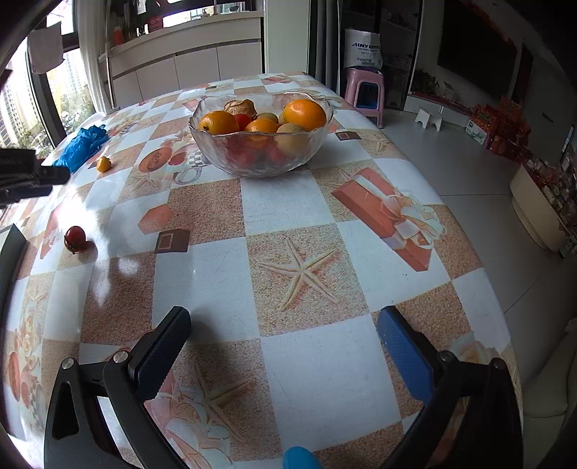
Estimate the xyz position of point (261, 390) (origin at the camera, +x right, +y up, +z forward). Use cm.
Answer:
(-1.0, -7.0, 9.1)

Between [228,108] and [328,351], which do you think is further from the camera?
[228,108]

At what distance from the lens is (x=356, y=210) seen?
156mm

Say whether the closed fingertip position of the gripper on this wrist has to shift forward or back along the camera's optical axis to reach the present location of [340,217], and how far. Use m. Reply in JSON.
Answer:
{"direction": "forward", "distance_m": 0.023}

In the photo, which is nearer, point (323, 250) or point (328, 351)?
point (328, 351)

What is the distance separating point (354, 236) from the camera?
143 mm

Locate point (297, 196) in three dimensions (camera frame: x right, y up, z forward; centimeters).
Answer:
(1.1, 3.9, 16.6)

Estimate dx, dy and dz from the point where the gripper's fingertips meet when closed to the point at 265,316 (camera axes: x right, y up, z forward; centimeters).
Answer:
(-1.0, -0.1, -1.6)

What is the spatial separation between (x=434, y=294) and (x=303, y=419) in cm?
10.5

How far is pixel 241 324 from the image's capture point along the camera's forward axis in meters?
0.11

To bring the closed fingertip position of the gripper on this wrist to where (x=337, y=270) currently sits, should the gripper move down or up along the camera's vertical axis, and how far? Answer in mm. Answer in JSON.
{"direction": "up", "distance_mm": 22}

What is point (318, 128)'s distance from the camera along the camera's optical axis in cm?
14.4

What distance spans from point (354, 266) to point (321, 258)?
21 millimetres

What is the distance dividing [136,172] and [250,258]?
0.580 feet

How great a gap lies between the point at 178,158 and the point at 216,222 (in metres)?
0.11

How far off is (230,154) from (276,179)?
4.8 cm

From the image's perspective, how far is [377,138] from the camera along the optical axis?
0.22 metres

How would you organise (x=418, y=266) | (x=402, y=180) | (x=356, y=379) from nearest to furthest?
(x=356, y=379), (x=418, y=266), (x=402, y=180)

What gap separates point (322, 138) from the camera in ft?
0.53

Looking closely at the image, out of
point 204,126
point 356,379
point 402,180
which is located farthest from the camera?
point 402,180

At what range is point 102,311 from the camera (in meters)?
0.11

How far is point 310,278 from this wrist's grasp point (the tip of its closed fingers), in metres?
0.02

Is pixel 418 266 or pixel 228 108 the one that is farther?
pixel 228 108

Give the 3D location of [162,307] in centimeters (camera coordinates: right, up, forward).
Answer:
(-7.1, -3.6, 11.4)

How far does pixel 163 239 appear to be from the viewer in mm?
142

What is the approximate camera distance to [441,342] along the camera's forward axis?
0.10 m

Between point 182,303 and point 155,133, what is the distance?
0.27 metres
